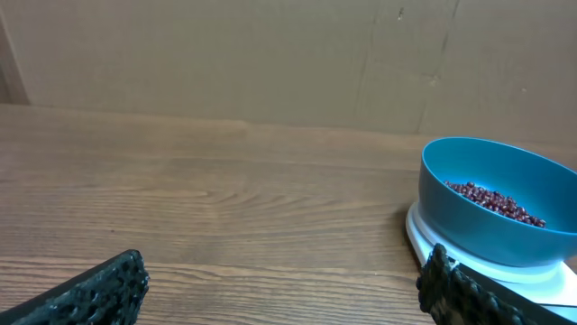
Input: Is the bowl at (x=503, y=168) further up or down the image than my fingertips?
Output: Up
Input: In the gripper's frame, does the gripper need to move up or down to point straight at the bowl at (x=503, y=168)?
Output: down
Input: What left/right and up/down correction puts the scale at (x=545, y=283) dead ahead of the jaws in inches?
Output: right: 9.7, down: 6.0
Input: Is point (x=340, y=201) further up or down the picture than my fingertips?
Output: Up
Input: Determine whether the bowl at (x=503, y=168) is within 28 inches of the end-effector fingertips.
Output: Yes
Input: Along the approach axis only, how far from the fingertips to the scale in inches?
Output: 5.0
